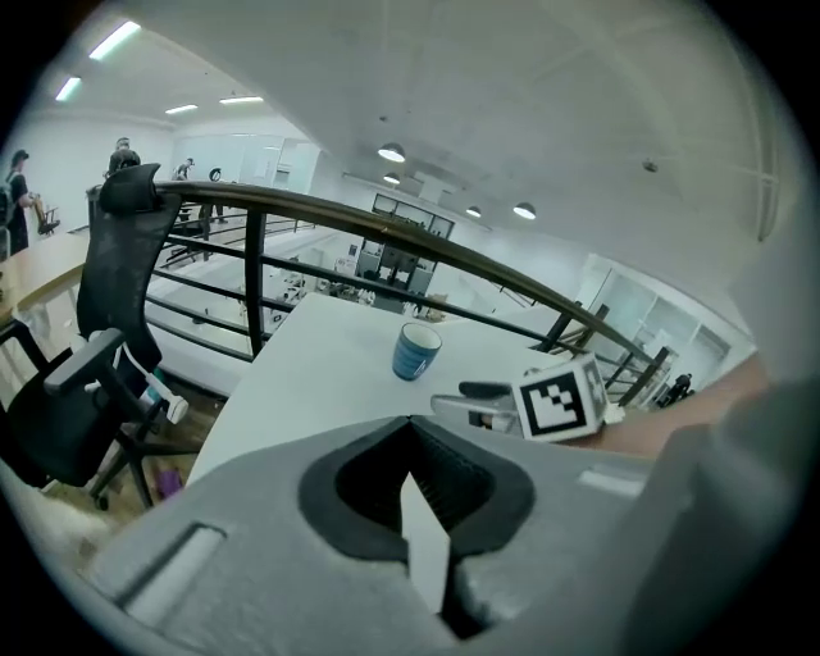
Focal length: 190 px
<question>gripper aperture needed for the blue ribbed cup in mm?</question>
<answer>Approx. 67 mm.</answer>
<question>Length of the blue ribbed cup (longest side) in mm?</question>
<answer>Approx. 104 mm.</answer>
